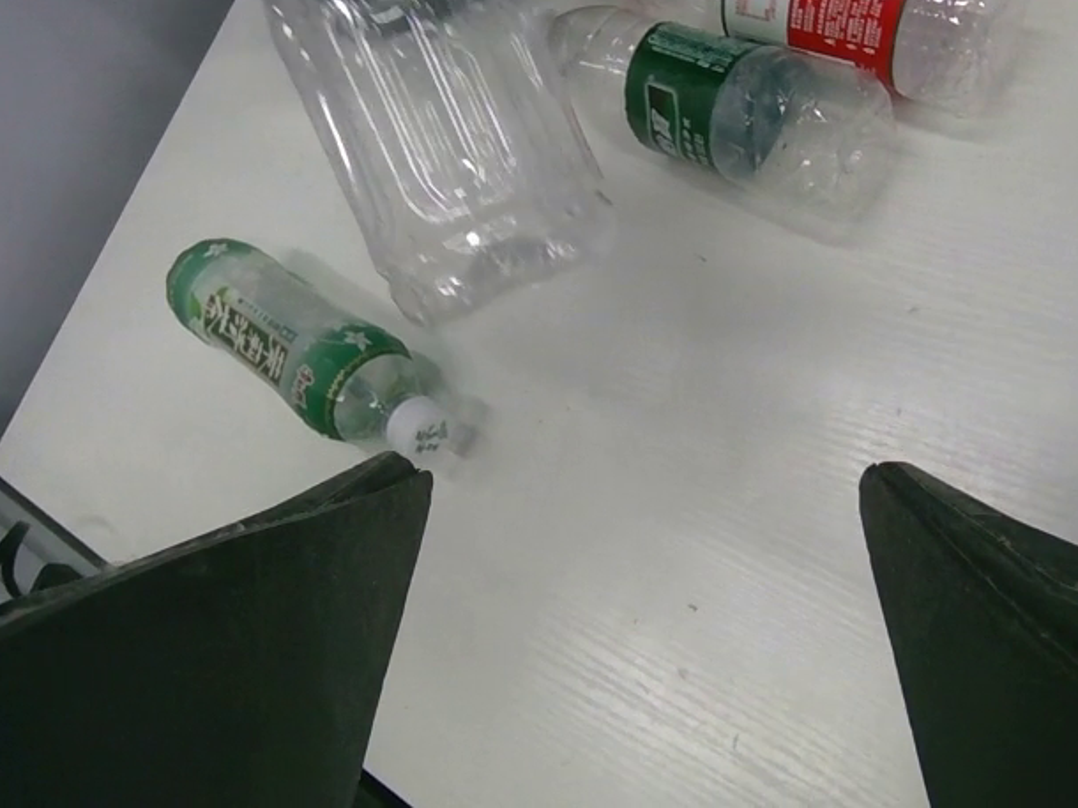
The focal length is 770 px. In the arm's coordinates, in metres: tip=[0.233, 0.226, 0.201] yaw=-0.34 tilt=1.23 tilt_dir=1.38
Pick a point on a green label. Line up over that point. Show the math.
Green label: at (683, 64)
Where the gripper would land: (831, 559)
Gap right in the picture ≈ -0.040 m
Gap up in the picture ≈ 0.217 m
Picture right, in the arm's axes = (cos(yaw), sin(yaw)) = (cos(-0.34), sin(-0.34)) = (0.943, -0.333)
Picture up, in the arm's axes = (-sin(yaw), cos(yaw)) = (0.333, 0.943)
Move = gap right × picture right + gap up × picture up = -0.040 × (0.943, -0.333) + 0.217 × (0.333, 0.943) = (0.035, 0.218) m
New position = tip + move = (0.233, 0.226) + (0.035, 0.218) = (0.268, 0.444) m
Distance to move = √(0.035² + 0.218²) = 0.221 m
Already lined up (within 0.02 m)? 0.221 ≥ 0.02, so no
